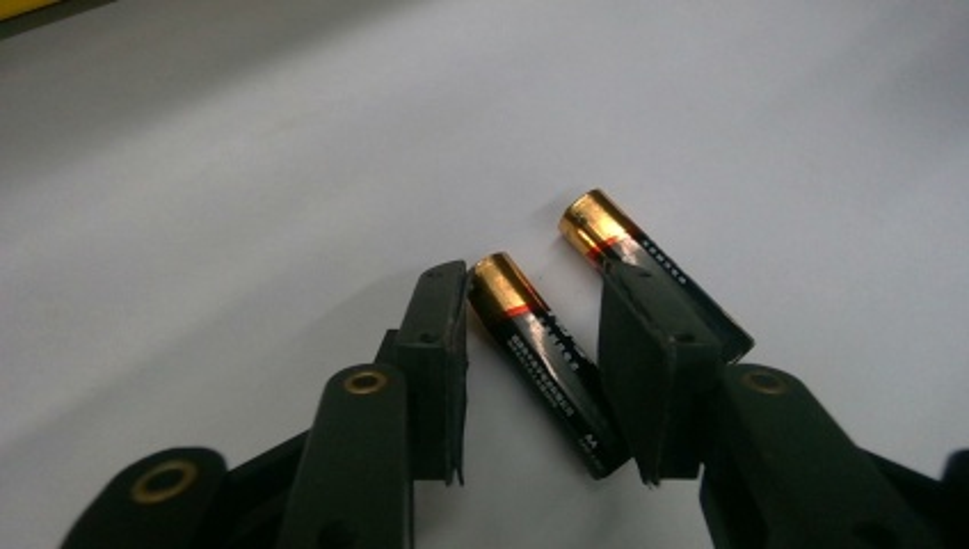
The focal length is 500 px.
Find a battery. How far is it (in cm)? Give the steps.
Position in the image: (556, 369)
Edge pixels: (480, 261), (623, 462)
Apparent size = √((623 - 480)² + (462 - 261)²) = 247 px
True size ≈ 5.0 cm
Depth = focal length × true size / apparent size = 500 × 5.0 / 247 = 10.1 cm
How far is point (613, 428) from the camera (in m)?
0.096
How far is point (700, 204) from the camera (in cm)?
13.1
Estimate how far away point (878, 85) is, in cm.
15.6
